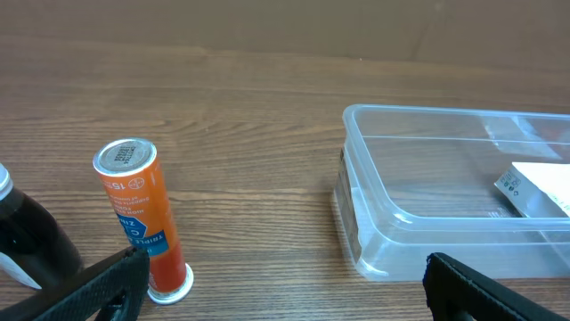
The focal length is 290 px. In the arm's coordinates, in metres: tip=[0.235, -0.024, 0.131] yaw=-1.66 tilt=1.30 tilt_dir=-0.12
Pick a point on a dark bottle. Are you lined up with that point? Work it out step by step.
Dark bottle: pixel (40, 259)
Going straight down, the gripper lands: below the image
Offset right in the image ~ -0.142 m
Offset up in the image ~ 0.042 m
Image right, in the arm's axes = (cos(yaw), sin(yaw)) = (cos(-1.66), sin(-1.66)) = (-0.089, -0.996)
Image up, in the arm's axes = (-sin(yaw), cos(yaw)) = (0.996, -0.089)
Move = offset right * image right + offset up * image up = -0.142 * (-0.089, -0.996) + 0.042 * (0.996, -0.089) = (0.054, 0.138) m
New position = tip + move = (0.235, -0.024) + (0.054, 0.138) = (0.289, 0.114) m
Length of the move = sqrt(0.054**2 + 0.138**2) = 0.148 m
Lined up (within 0.02 m)? 0.148 >= 0.02, so no
